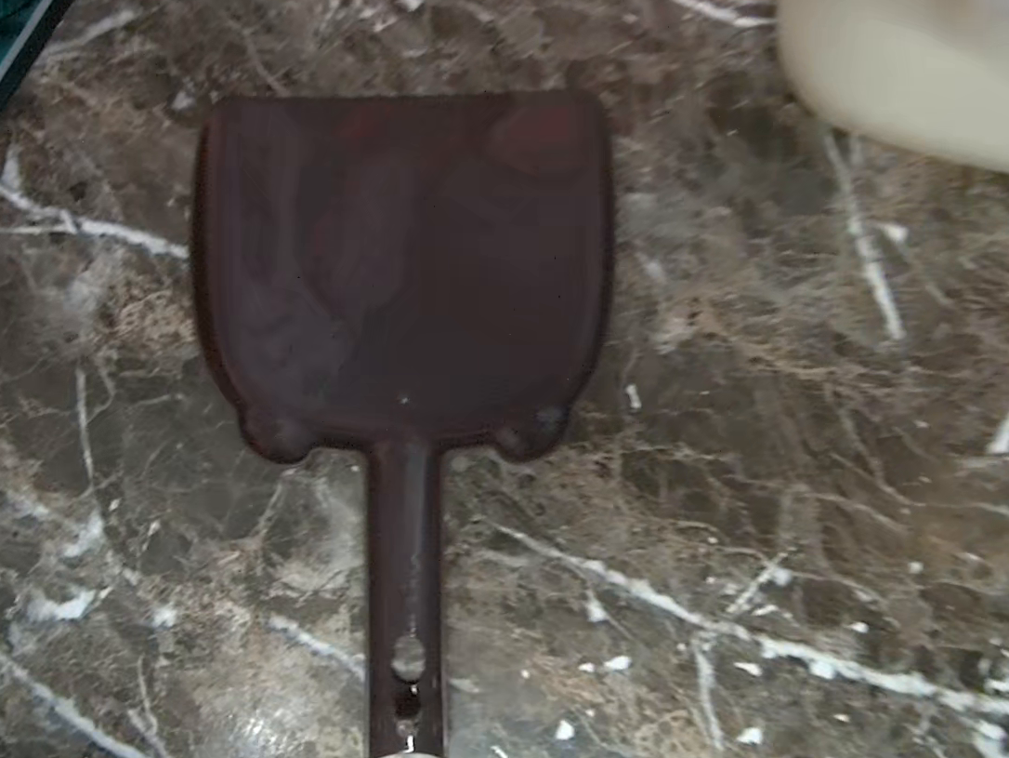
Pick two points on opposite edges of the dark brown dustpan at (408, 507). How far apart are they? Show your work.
Physical size: about 24.6 cm
Endpoints: (399, 98), (414, 750)
Size in the image = sqrt((414 - 399)^2 + (750 - 98)^2) = 652 px
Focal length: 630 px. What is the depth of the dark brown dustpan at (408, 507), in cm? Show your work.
Distance from the camera = focal length * physical size / size in the image = 630 * 24.6 / 652 = 23.8 cm
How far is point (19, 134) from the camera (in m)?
0.266
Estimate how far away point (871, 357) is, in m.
0.251
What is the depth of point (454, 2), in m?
0.272
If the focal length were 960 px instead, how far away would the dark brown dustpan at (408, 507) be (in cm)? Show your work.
Distance from the camera = focal length * physical size / size in the image = 960 * 24.6 / 652 = 36.2 cm
